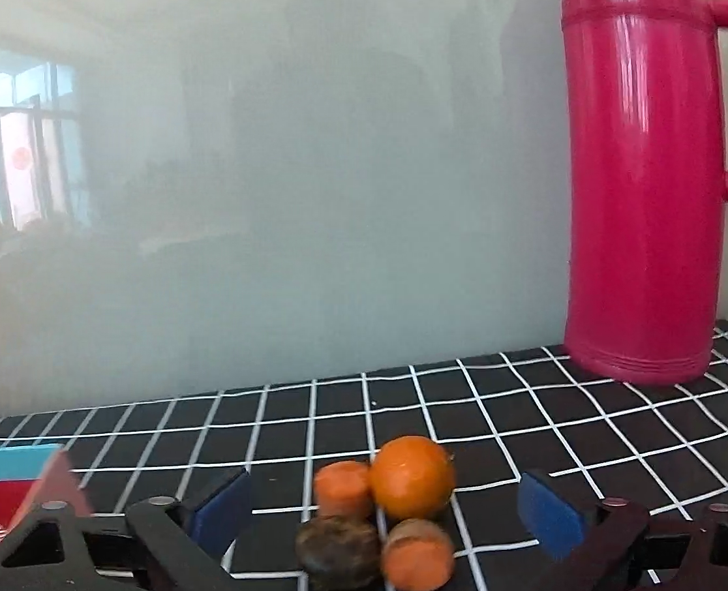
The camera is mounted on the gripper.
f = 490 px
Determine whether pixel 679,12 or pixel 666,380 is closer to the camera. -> Going with pixel 679,12.
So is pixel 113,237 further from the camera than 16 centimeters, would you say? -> yes
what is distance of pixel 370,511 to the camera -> Looks like 22.3 centimeters.
